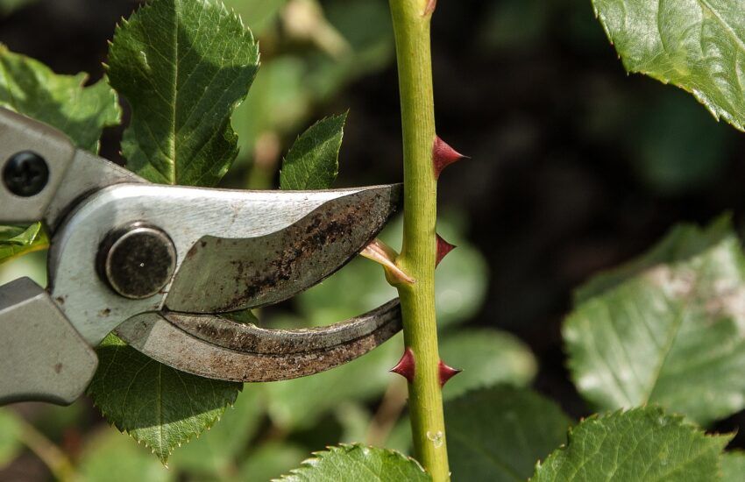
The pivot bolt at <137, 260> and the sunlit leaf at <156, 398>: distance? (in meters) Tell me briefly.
The distance is about 0.038 meters.
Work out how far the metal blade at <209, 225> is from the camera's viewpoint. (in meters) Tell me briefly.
0.295 meters from the camera.
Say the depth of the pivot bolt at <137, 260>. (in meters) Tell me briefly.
I'd say 0.292 meters.
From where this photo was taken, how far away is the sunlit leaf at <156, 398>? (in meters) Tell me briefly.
It's 0.311 meters away.
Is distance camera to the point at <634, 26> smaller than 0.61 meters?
yes
